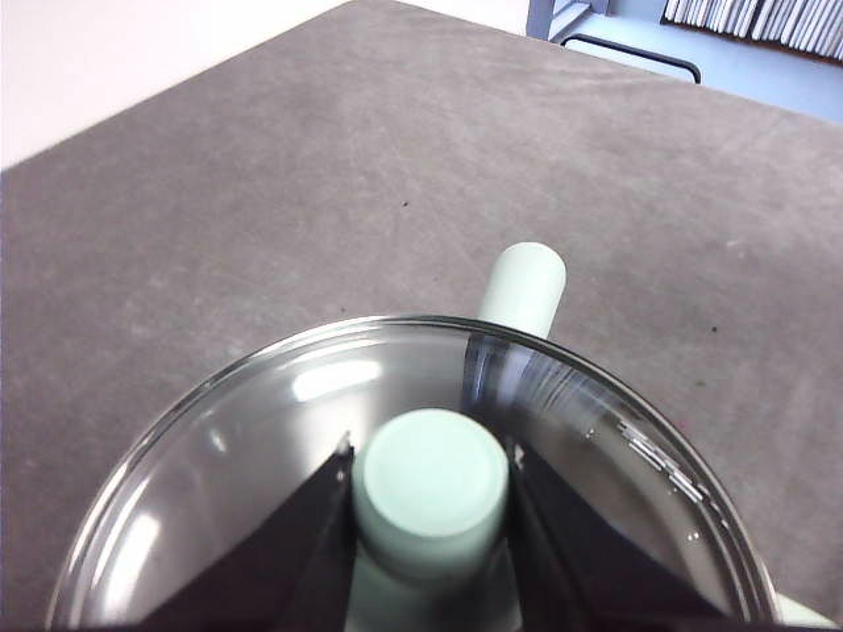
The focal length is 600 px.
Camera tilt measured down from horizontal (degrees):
47°
